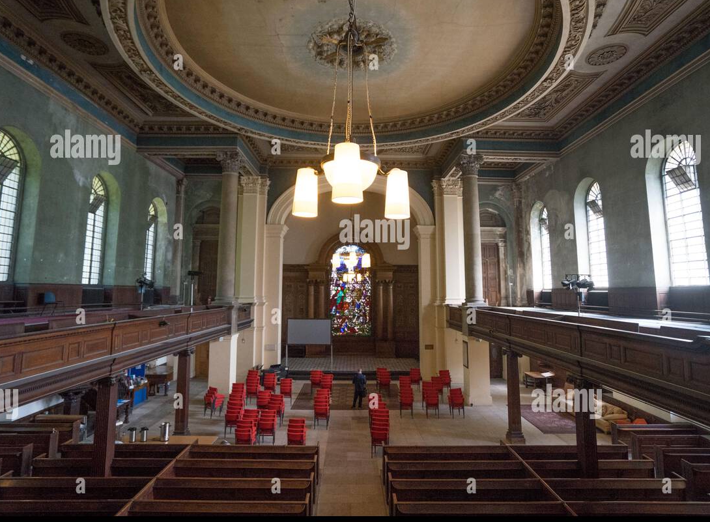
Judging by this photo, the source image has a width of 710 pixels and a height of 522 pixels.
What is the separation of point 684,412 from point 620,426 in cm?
634

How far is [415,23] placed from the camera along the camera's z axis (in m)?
8.42

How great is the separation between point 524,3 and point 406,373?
569 inches

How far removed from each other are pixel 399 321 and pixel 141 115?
584 inches

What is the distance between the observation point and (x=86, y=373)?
6677mm

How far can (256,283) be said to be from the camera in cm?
1673

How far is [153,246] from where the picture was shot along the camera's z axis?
16947 mm

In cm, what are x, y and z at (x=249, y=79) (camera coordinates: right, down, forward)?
(-275, -477, 1082)

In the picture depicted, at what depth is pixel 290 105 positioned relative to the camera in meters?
12.3

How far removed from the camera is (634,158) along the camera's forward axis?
992cm

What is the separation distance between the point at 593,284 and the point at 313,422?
916 cm

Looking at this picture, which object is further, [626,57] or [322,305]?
[322,305]

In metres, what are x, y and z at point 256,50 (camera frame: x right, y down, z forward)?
(-2.26, -4.86, 9.52)

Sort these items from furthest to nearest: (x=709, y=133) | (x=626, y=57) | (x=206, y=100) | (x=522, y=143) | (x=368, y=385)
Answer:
(x=368, y=385)
(x=522, y=143)
(x=206, y=100)
(x=626, y=57)
(x=709, y=133)

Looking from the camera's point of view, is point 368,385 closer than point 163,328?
No

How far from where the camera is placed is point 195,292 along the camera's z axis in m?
20.0

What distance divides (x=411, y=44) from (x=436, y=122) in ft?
12.8

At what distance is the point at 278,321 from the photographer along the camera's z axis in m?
17.5

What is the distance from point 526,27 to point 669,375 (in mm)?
7255

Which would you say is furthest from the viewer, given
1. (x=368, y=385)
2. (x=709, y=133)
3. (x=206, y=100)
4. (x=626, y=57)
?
(x=368, y=385)

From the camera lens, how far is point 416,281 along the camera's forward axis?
2207cm

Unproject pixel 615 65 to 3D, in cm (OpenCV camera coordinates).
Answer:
(641, -479, 965)

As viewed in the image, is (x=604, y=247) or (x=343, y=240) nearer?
(x=604, y=247)
